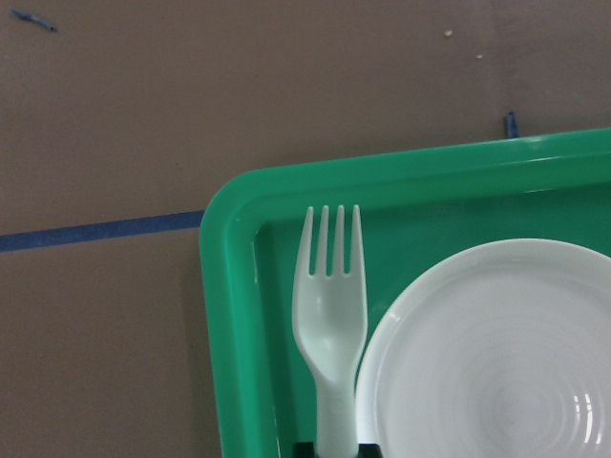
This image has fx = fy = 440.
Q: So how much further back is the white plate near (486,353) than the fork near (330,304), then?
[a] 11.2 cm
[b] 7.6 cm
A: [b] 7.6 cm
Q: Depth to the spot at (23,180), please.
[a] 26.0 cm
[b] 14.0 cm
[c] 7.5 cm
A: [a] 26.0 cm
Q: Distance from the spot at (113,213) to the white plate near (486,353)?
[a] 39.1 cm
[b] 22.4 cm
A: [b] 22.4 cm
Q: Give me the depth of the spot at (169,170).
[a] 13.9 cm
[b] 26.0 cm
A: [b] 26.0 cm
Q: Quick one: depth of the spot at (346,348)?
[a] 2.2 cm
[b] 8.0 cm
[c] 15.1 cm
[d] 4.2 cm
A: [c] 15.1 cm
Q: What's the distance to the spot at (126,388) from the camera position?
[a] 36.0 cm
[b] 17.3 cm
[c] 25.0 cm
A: [c] 25.0 cm
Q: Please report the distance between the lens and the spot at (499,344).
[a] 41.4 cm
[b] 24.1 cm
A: [b] 24.1 cm
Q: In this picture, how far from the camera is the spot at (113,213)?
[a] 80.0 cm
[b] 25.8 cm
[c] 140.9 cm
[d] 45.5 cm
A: [b] 25.8 cm
